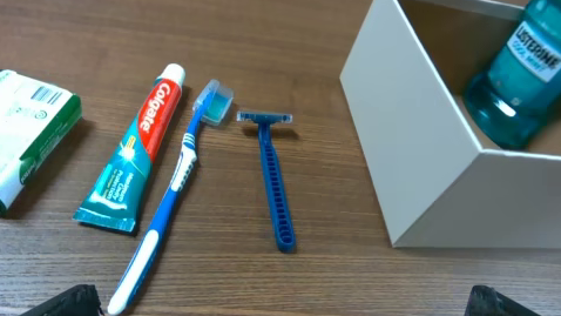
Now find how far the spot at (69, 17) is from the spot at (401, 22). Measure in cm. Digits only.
28.7
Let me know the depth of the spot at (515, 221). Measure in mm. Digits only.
248
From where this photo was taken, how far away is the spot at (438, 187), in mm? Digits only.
217
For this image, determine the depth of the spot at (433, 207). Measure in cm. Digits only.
22.5
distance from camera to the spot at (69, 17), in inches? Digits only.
13.6
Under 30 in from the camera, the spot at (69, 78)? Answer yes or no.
Yes
